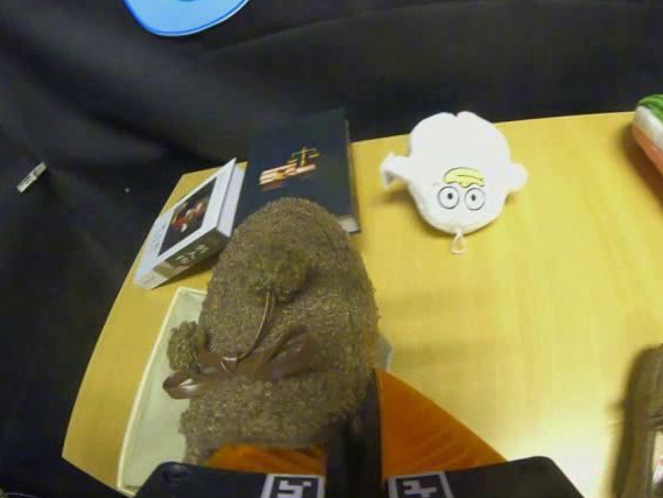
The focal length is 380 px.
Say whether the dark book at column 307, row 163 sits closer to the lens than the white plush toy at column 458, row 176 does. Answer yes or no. No.
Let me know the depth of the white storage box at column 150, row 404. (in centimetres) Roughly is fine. Roughly 31 cm.
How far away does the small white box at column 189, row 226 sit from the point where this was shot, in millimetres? Roughly 594 mm.
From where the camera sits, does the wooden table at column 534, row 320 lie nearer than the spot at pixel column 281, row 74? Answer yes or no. Yes.
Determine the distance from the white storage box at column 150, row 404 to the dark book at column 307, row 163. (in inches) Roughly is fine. Roughly 16 in.
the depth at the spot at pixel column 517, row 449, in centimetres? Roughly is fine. Roughly 31 cm.
